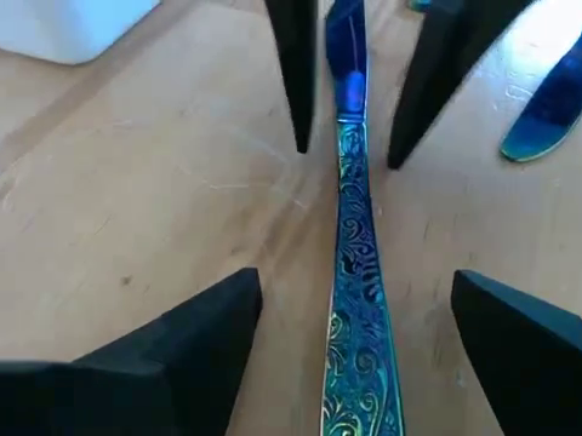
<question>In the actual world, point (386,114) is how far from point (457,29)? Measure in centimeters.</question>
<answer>About 5.8 centimeters.</answer>
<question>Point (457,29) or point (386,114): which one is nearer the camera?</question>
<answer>Point (457,29).</answer>
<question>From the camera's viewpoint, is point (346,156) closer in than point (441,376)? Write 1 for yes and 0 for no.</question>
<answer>0</answer>
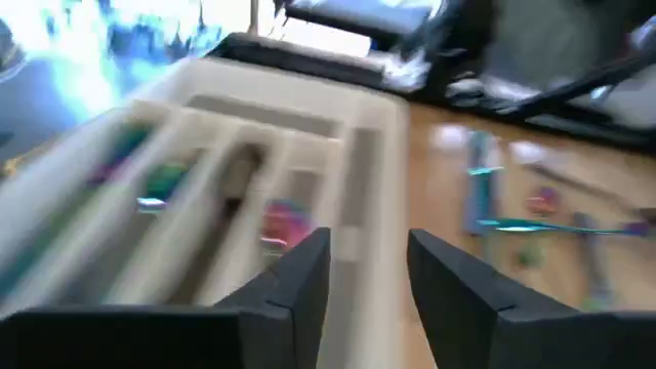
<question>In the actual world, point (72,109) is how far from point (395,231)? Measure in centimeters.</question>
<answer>About 40.8 centimeters.</answer>
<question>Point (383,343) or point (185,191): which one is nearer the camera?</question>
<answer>Point (383,343).</answer>
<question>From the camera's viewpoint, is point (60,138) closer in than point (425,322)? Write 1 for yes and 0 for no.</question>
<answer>0</answer>
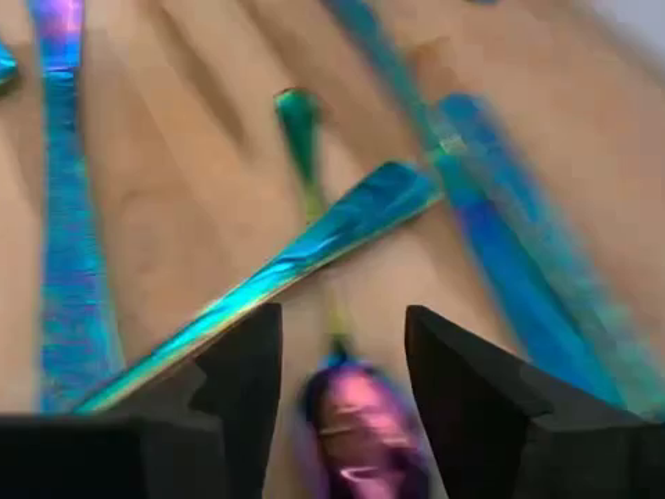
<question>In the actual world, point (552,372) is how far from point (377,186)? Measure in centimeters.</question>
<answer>About 7.1 centimeters.</answer>
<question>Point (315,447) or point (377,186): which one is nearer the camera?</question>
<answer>Point (315,447).</answer>
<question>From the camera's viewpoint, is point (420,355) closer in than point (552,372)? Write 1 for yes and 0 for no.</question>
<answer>1</answer>
